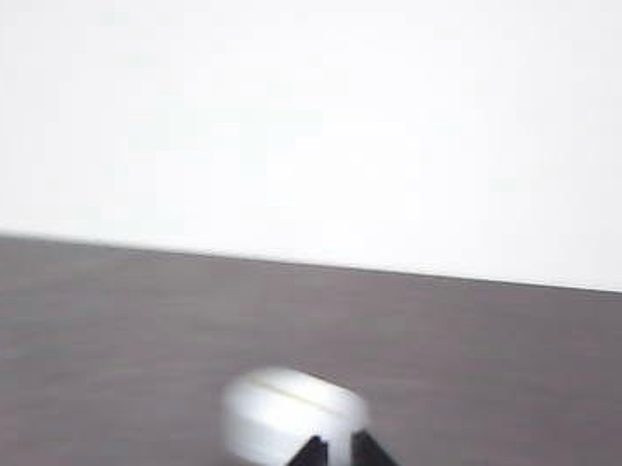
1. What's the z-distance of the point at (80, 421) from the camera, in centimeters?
About 57.7 centimeters.
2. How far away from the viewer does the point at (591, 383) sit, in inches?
About 23.5 inches.
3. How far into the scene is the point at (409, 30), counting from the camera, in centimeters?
About 69.7 centimeters.
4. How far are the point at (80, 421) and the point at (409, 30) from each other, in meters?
About 0.426 meters.
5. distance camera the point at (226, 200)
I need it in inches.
About 32.1 inches.
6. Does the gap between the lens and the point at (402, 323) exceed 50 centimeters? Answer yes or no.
Yes.
